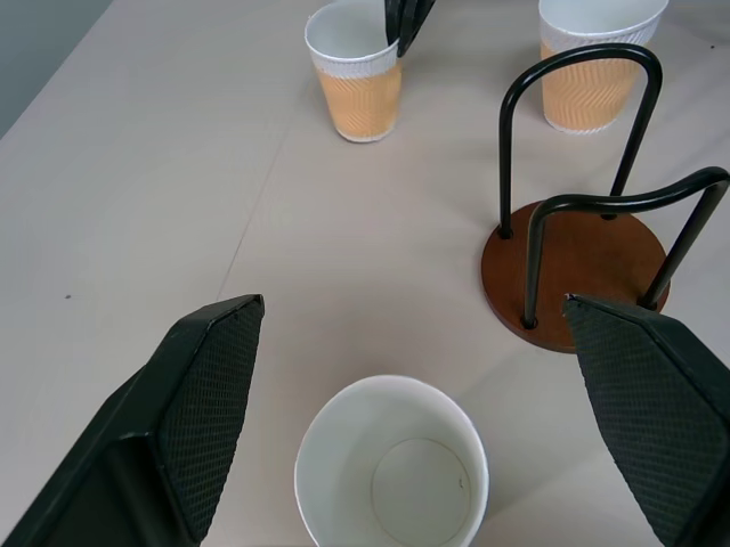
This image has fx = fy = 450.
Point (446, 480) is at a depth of 24.1 centimetres.
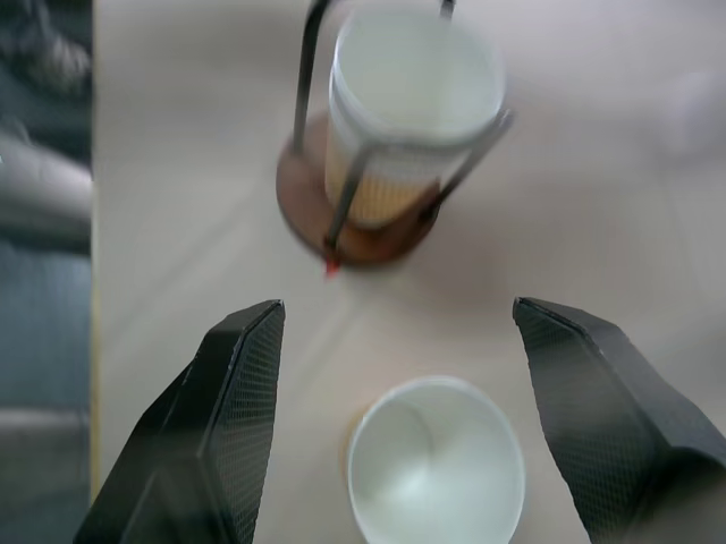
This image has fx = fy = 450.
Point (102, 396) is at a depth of 22.6 centimetres.
